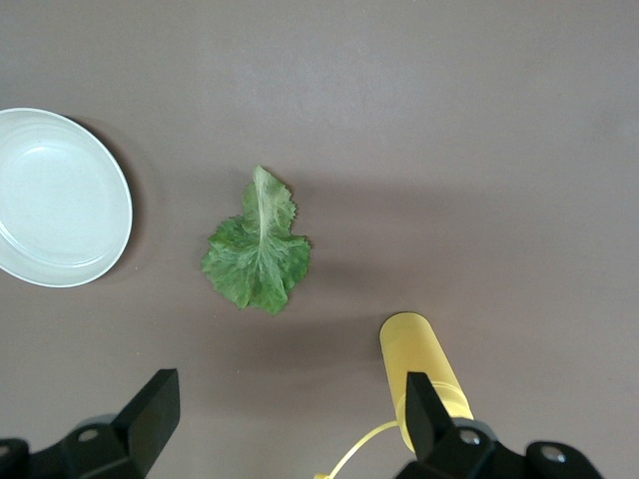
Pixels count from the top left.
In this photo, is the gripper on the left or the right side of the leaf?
right
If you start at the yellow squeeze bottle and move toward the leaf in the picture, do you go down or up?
up
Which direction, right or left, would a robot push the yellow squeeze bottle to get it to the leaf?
left
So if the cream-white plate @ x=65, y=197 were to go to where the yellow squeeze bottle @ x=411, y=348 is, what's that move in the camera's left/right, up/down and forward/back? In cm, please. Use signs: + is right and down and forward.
38.6, 16.0, -4.9
